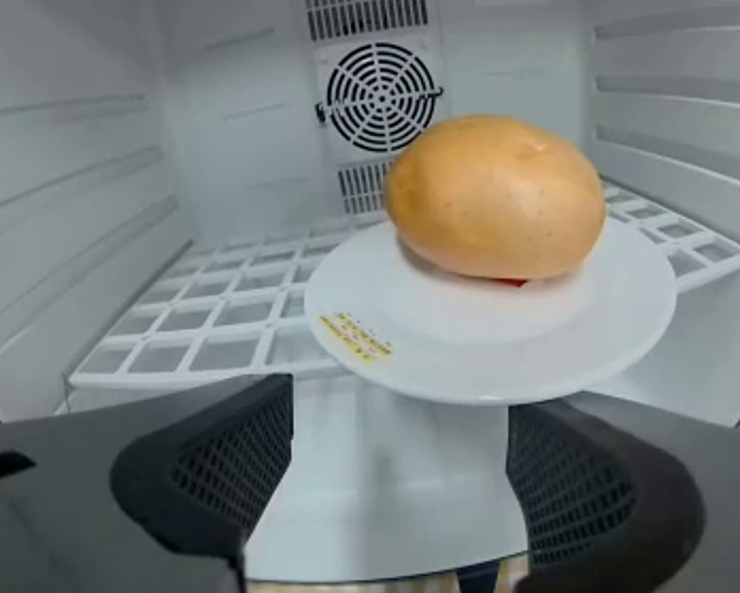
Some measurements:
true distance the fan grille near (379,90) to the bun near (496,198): 155 mm
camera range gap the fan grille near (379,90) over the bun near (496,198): 98 mm
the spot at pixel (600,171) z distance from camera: 217 mm
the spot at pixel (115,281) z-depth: 169 mm
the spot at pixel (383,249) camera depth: 157 mm
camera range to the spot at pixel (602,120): 194 mm
